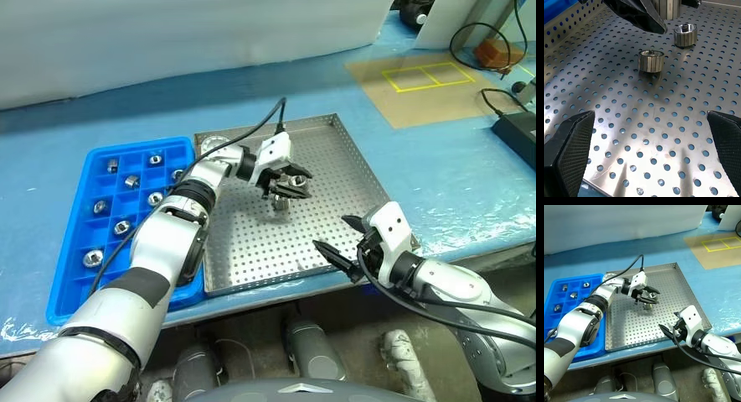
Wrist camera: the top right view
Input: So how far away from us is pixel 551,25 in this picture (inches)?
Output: It's roughly 10.4 inches from the lens.
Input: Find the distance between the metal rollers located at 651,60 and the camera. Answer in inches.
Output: Roughly 8.4 inches.
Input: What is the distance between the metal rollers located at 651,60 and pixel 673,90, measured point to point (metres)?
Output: 0.049 metres
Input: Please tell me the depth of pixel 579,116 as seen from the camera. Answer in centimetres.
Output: Pixel 579,116 sits about 8.4 centimetres away.
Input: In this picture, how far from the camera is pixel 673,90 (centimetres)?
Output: The depth is 21.9 centimetres.
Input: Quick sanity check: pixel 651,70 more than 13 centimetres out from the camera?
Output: yep
